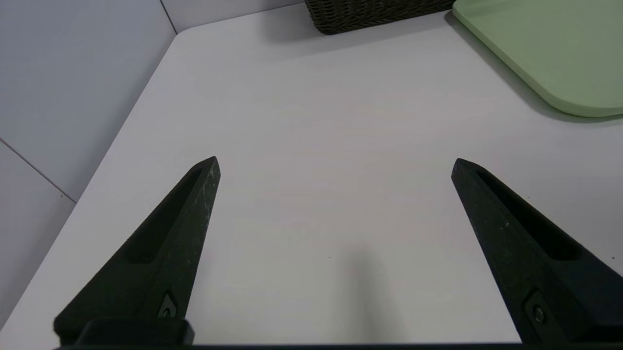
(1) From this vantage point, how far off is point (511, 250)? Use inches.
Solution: 3 in
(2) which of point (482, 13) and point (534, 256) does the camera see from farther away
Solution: point (482, 13)
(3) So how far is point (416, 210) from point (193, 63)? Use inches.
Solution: 16 in
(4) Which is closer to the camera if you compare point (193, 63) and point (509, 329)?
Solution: point (509, 329)
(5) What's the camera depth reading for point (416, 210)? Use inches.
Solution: 8 in
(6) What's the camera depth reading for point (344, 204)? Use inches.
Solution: 9 in
